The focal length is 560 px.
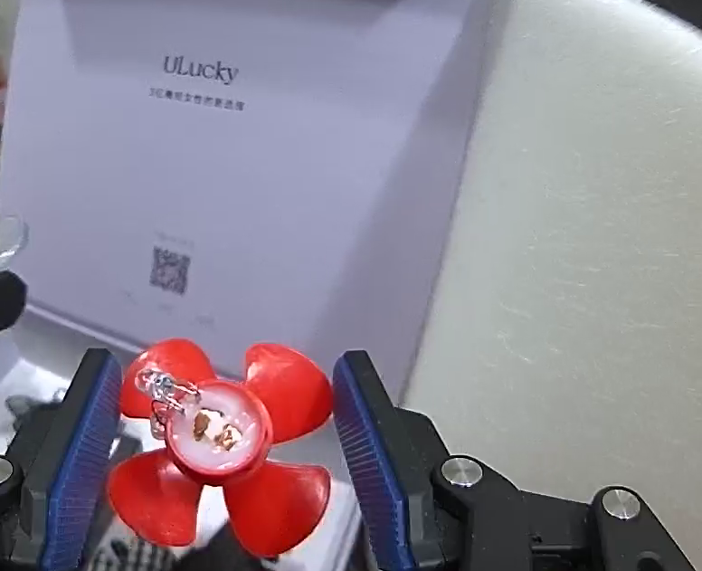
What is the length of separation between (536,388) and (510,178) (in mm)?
65

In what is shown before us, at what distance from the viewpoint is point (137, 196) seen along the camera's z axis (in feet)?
0.763

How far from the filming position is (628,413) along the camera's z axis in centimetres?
12.3

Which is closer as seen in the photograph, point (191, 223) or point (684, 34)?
point (684, 34)

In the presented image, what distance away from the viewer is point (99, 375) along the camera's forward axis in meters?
0.102

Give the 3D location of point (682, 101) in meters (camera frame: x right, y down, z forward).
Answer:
(0.070, -0.034, 0.095)

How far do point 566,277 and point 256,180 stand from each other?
13.2 cm

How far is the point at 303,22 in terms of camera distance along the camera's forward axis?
0.662 feet

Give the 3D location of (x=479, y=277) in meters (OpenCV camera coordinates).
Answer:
(0.044, -0.002, 0.188)

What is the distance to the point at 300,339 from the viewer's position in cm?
23.7

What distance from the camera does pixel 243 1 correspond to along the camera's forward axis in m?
0.203

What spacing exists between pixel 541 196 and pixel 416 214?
0.069 meters

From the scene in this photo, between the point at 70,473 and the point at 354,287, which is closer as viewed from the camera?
the point at 70,473

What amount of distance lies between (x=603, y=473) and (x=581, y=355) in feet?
0.107

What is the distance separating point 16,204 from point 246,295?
133 millimetres

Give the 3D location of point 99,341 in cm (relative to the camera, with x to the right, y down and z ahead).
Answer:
(-12.4, 3.1, 25.9)

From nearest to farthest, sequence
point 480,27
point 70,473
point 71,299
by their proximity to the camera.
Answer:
point 70,473 → point 480,27 → point 71,299

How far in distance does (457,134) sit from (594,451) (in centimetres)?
12.4

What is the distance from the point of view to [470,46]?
19.4cm

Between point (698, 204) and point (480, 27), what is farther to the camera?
point (480, 27)

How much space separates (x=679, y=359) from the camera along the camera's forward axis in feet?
0.353

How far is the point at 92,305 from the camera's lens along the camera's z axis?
0.253 meters

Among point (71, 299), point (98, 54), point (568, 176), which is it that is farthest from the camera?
point (71, 299)
